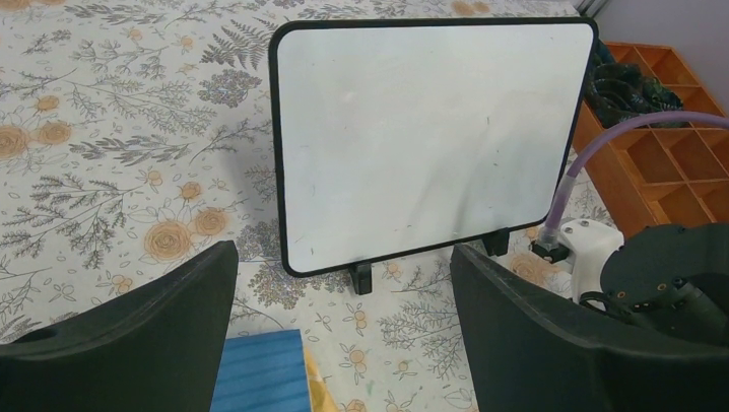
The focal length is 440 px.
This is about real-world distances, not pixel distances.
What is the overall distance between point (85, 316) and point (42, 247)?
0.347 metres

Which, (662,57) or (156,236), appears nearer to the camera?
(156,236)

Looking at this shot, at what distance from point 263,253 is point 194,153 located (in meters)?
0.130

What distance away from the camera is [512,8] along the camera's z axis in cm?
74.5

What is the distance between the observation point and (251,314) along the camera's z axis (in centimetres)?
37.7

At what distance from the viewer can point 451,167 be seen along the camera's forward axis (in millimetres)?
396

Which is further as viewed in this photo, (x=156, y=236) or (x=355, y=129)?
(x=156, y=236)

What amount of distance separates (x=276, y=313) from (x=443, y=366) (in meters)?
0.158

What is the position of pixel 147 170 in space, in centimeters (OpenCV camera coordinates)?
(-21.1, -3.4, 41.7)

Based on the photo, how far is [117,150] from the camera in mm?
418

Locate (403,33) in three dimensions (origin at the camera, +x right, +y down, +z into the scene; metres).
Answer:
(0.029, -0.127, 0.320)

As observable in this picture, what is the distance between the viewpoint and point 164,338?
0.089 m

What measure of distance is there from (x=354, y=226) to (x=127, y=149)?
0.241 m

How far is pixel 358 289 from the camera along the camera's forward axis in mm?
395

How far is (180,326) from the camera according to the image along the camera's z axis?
0.319 ft

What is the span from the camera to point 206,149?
1.462 feet

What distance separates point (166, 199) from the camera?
0.407 meters

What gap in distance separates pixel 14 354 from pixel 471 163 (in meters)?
0.383

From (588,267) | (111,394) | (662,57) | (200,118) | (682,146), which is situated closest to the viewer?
(111,394)

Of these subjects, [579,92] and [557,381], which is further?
[579,92]

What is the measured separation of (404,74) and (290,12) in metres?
0.327

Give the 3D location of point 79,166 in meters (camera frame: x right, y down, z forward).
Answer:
(-0.268, -0.037, 0.399)

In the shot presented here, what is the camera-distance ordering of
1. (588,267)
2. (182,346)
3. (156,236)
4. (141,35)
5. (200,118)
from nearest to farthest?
(182,346) < (588,267) < (156,236) < (200,118) < (141,35)
